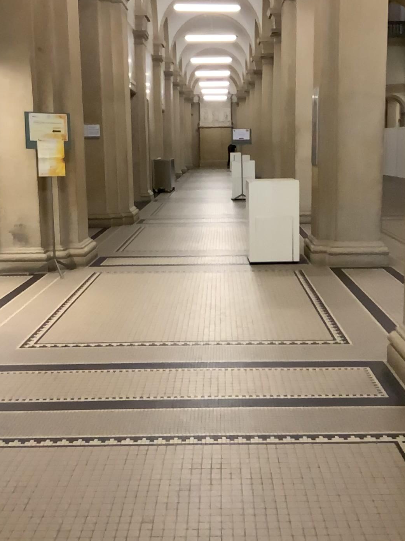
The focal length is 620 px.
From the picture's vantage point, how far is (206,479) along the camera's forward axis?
9.12 feet

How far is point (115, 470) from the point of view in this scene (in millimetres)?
2858

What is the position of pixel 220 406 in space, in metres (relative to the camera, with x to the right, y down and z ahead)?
(0.10, 0.75, 3.52)

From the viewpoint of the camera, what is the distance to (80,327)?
4957mm

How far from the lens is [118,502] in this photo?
261 centimetres

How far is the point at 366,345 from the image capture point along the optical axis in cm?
447

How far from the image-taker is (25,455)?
9.87 ft

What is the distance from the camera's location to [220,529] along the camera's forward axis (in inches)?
95.5

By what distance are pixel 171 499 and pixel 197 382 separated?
1.26 metres

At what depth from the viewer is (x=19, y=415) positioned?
3.45 m

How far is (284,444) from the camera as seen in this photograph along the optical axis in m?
3.08

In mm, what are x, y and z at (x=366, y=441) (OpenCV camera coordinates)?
(795, 826, 3072)

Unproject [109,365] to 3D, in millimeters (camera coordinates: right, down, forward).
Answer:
(-607, 620, 4162)
